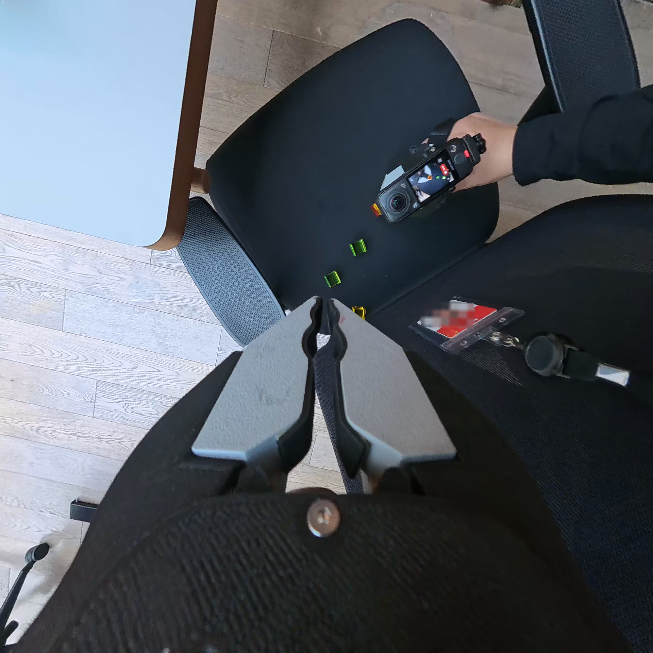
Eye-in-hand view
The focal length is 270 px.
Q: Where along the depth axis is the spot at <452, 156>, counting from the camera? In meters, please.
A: about 0.309 meters
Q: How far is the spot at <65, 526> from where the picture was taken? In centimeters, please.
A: about 120.5 centimeters
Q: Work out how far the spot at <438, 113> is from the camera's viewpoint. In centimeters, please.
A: about 50.6 centimeters
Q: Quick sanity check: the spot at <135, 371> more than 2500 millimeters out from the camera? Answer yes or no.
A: no
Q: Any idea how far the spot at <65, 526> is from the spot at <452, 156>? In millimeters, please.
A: about 1901 millimeters
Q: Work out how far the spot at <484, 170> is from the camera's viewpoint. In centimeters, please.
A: about 36.4 centimeters
